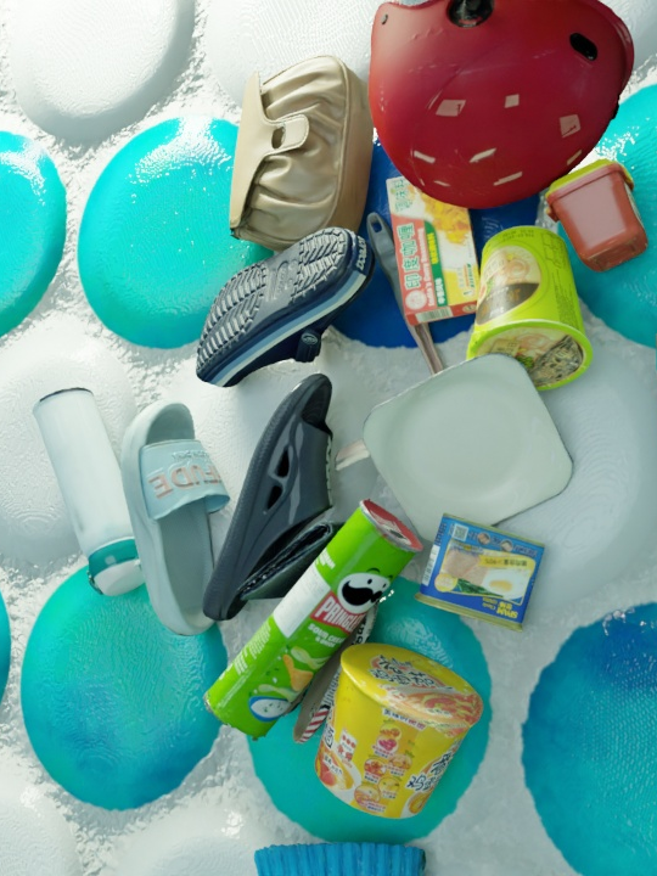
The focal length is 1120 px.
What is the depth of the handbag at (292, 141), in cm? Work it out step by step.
Opposite edges: (299, 61), (299, 240)
Real span parallel to the image plane ≈ 18.2 cm
Span in pixels = 240 - 61 = 179 px
Depth = focal length * real span / span in pixels = 1120 * 18.2 / 179 = 113.9 cm
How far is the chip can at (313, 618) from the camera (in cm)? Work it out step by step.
Opposite edges: (397, 518), (227, 725)
Real span parallel to the image plane ≈ 24.4 cm
Span in pixels = sqrt((397 - 227)^2 + (725 - 518)^2) = 268 px
Depth = focal length * real span / span in pixels = 1120 * 24.4 / 268 = 102.0 cm
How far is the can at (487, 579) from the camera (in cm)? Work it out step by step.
Opposite edges: (429, 556), (533, 588)
Real span parallel to the image plane ≈ 9.9 cm
Span in pixels = sqrt((533 - 429)^2 + (588 - 556)^2) = 109 px
Depth = focal length * real span / span in pixels = 1120 * 9.9 / 109 = 101.7 cm
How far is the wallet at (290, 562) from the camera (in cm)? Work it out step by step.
Opposite edges: (245, 602), (338, 523)
Real span parallel to the image plane ≈ 11.7 cm
Span in pixels = sqrt((338 - 245)^2 + (602 - 523)^2) = 122 px
Depth = focal length * real span / span in pixels = 1120 * 11.7 / 122 = 107.4 cm
